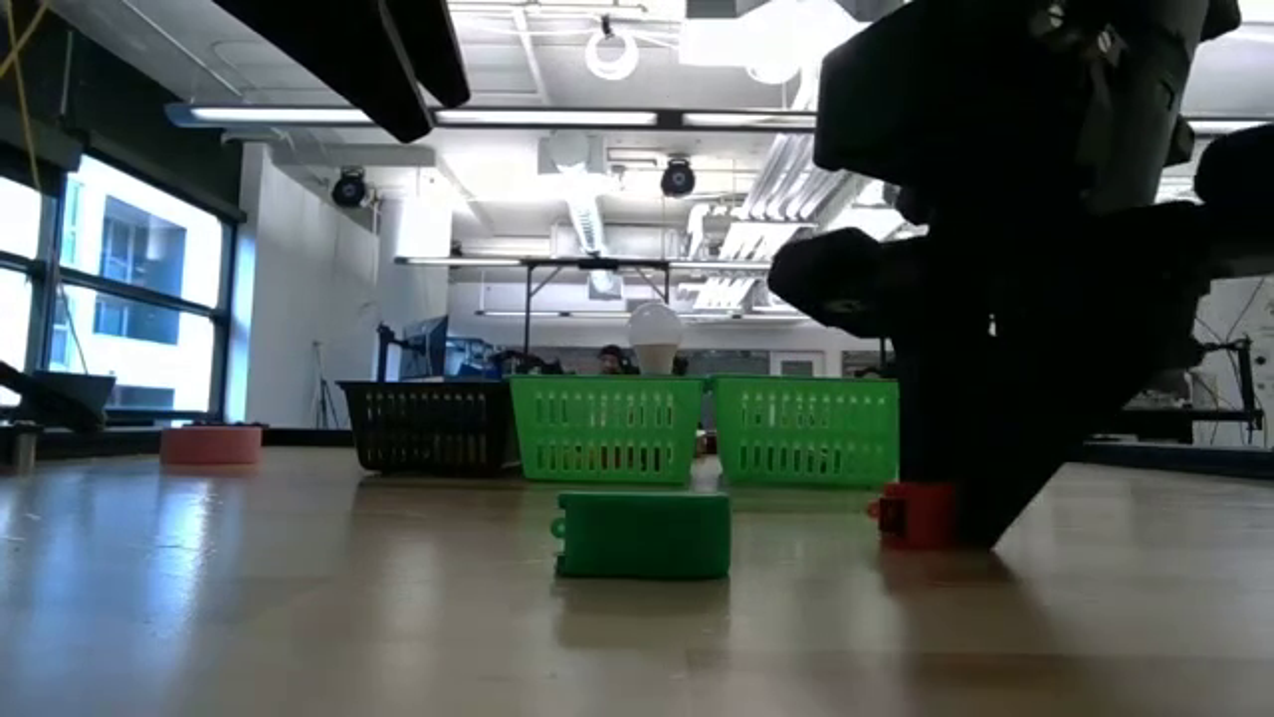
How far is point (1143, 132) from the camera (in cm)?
18.5
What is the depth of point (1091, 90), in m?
0.17
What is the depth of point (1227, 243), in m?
0.15
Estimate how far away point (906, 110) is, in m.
0.16
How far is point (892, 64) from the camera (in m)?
0.17
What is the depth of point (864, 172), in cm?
20.4
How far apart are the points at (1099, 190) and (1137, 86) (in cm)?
3.6
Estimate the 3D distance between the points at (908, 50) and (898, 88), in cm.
0.9
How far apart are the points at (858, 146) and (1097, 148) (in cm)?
6.1
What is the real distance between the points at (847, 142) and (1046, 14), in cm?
5.2
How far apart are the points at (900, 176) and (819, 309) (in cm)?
8.2
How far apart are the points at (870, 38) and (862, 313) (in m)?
0.14
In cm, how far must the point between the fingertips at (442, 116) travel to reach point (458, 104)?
2.8
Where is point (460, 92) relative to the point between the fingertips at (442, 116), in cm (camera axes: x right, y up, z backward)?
0.0, 1.8, -2.2
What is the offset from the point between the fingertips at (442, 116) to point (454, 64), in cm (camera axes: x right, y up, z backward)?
-0.1, 2.6, -1.7
